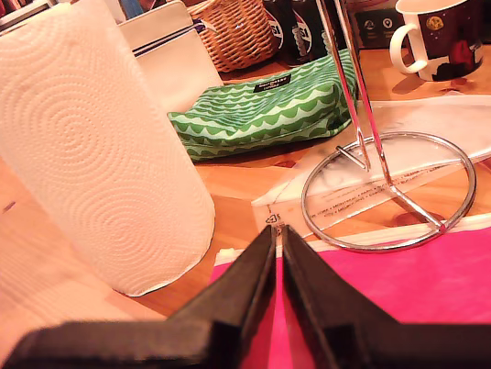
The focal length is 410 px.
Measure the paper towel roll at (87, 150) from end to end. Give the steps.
Physical size ~ 21.6 cm
Edges: (21, 28), (161, 286)
Size in the image = sqrt((161 - 21)**2 + (286 - 28)**2) = 294 px
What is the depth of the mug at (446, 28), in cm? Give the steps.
Physical size ~ 8.1 cm
Edges: (398, 28), (480, 28)
Size in the image = 480 - 398 = 82 px
Depth = focal length * physical size / size in the image = 410 * 8.1 / 82 = 40.5 cm
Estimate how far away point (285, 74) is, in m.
0.54
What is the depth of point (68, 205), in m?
0.29
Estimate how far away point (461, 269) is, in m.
0.26
